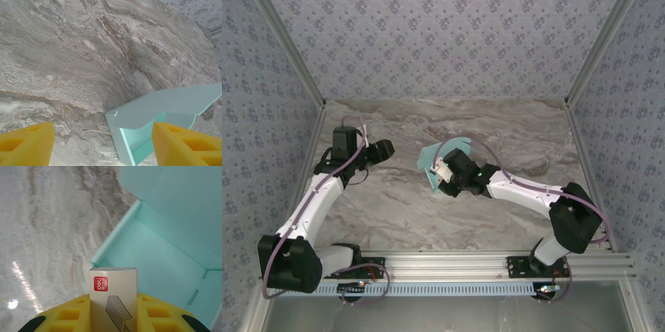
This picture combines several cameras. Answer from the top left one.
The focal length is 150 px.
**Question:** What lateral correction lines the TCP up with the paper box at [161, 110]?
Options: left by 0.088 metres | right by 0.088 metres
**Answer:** right by 0.088 metres

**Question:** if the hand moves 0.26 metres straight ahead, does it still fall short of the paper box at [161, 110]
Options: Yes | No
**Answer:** No

